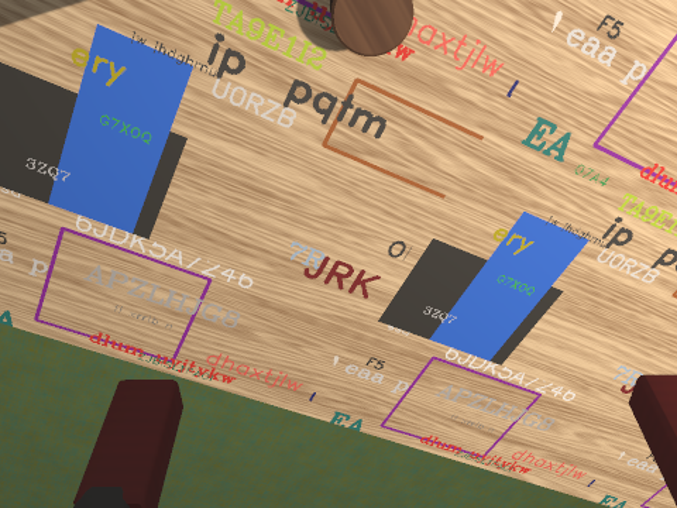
Please report the distance between the lens and the cylinder near column 371, row 24.
[A] 0.31 metres
[B] 0.19 metres
Answer: [A]
distance camera point column 622, row 88
[A] 0.69 metres
[B] 1.31 metres
[C] 0.36 metres
Answer: [C]
Is it the case that point column 605, row 112 is closer to the camera than point column 452, row 481?
[A] Yes
[B] No
Answer: [A]
Need depth of point column 413, row 487 from the camera.
[A] 1.16 metres
[B] 1.90 metres
Answer: [B]
